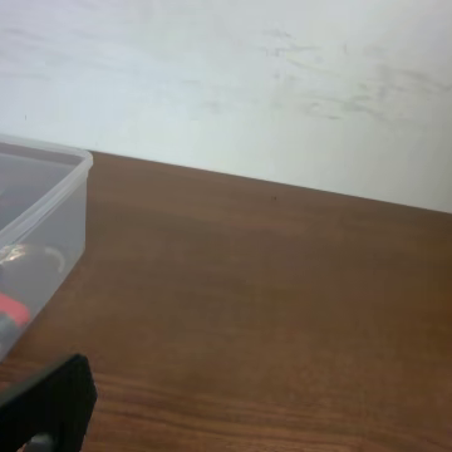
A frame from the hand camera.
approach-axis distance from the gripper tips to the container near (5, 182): 272 mm
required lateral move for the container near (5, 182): left
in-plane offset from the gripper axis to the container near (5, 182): left 251 mm / down 45 mm
